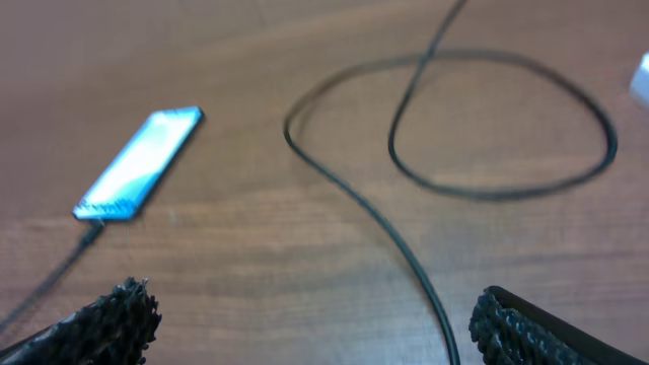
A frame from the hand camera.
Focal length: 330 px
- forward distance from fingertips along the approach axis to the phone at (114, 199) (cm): 20.5
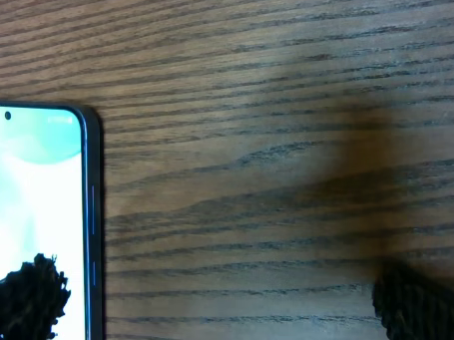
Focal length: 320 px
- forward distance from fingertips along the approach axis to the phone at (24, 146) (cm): 4.3
